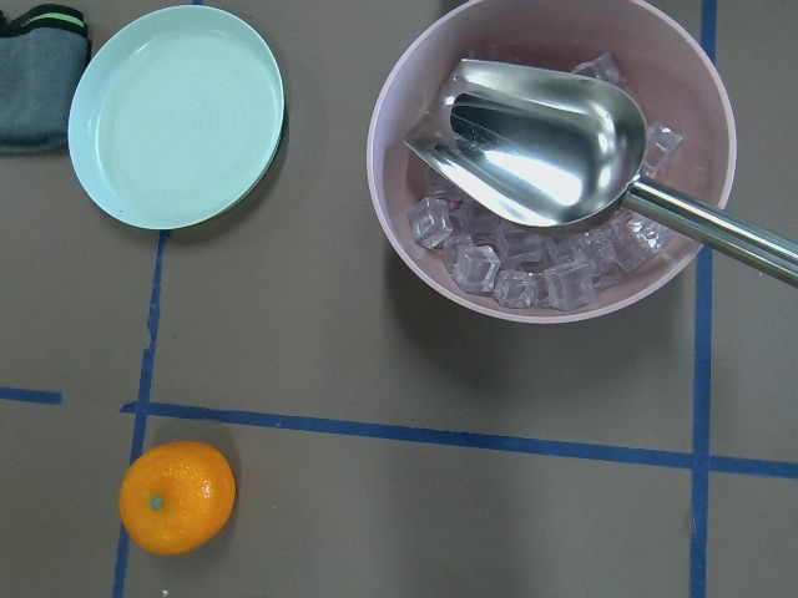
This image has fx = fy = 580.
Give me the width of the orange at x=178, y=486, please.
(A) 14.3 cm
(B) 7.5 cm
(B)
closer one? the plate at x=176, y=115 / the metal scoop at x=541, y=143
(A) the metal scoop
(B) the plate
(A)
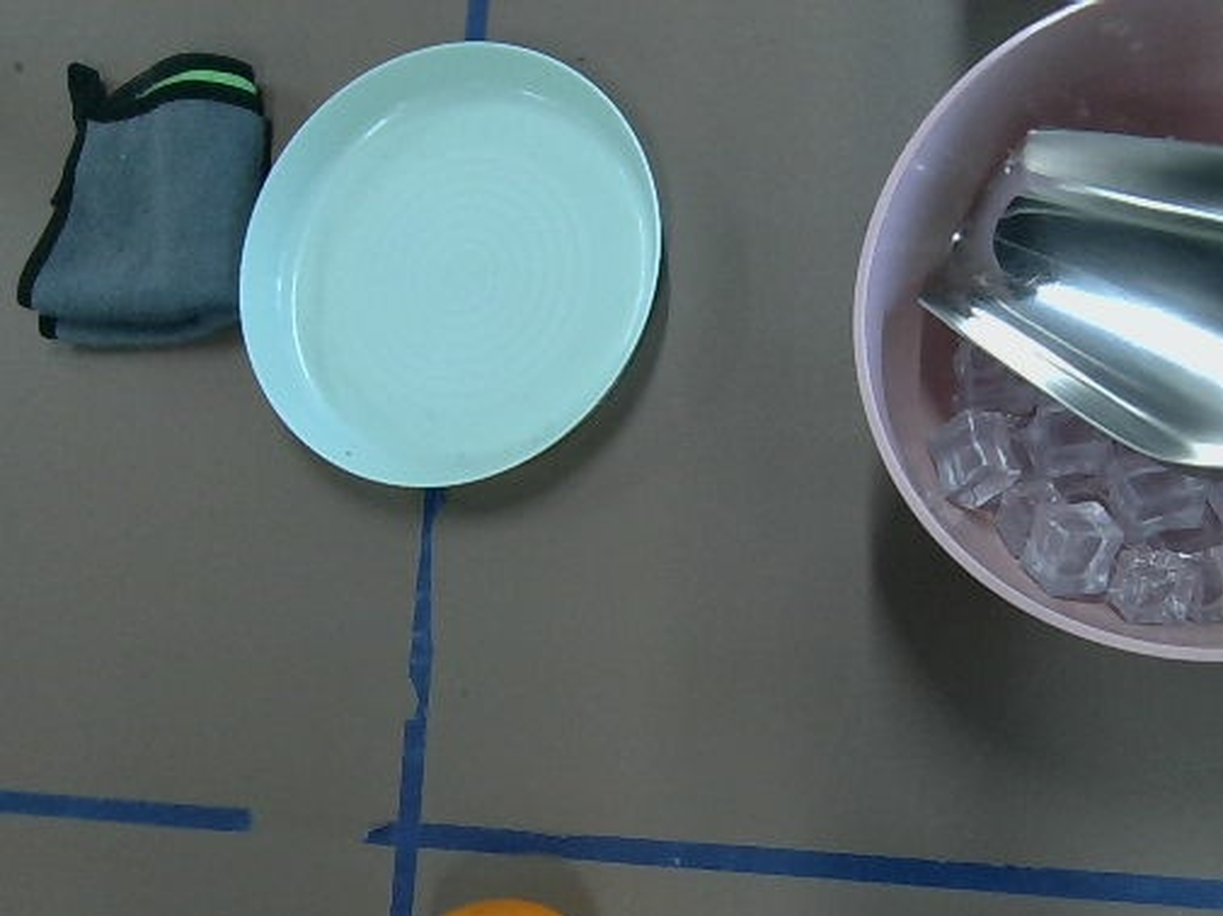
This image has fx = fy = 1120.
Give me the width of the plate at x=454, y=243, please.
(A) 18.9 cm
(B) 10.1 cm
(A)
